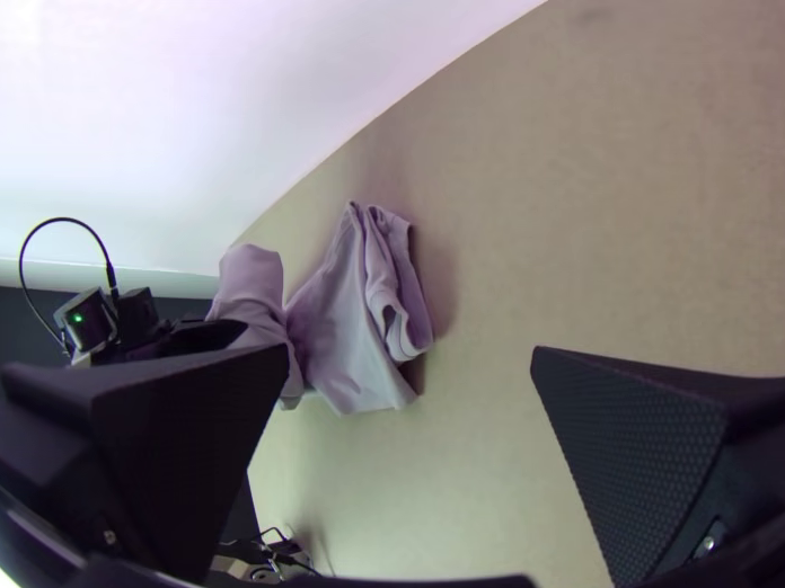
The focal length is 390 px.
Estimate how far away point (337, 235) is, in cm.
41.3
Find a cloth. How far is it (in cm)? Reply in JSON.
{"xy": [358, 323], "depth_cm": 38.8}
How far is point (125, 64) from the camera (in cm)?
28.9
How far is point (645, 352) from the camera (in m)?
0.202
